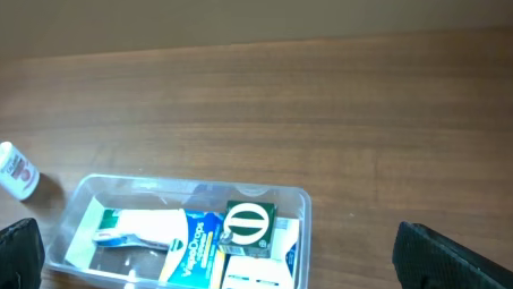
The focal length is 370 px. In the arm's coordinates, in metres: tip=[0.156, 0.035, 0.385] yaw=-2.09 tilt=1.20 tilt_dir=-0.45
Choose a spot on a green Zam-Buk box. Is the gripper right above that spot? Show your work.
Green Zam-Buk box: pixel (247, 235)
Spot straight below the gripper: below the image
Gap right in the image: about -0.038 m
Gap up in the image: about 0.150 m
Image right, in the arm's axes = (cos(yaw), sin(yaw)) = (cos(-2.09), sin(-2.09)) = (-0.496, -0.868)
Image up, in the arm's axes = (-sin(yaw), cos(yaw)) = (0.868, -0.496)
Move = gap right * image right + gap up * image up = -0.038 * (-0.496, -0.868) + 0.150 * (0.868, -0.496) = (0.149, -0.041) m
Goal = tip + move = (0.156, 0.035) + (0.149, -0.041) = (0.305, -0.006) m
Distance to move = sqrt(0.149^2 + (-0.041)^2) = 0.155 m
Lined up (within 0.02 m)? 0.155 >= 0.02, so no
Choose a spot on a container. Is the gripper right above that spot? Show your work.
Container: pixel (187, 194)
Spot straight below the gripper: below the image
Gap right in the image: about -0.120 m
Gap up in the image: about 0.216 m
Image right, in the arm's axes = (cos(yaw), sin(yaw)) = (cos(-2.09), sin(-2.09)) = (-0.496, -0.868)
Image up, in the arm's axes = (-sin(yaw), cos(yaw)) = (0.868, -0.496)
Move = gap right * image right + gap up * image up = -0.120 * (-0.496, -0.868) + 0.216 * (0.868, -0.496) = (0.247, -0.003) m
Goal = tip + move = (0.156, 0.035) + (0.247, -0.003) = (0.403, 0.032) m
Distance to move = sqrt(0.247^2 + (-0.003)^2) = 0.247 m
Lined up (within 0.02 m)? 0.247 >= 0.02, so no
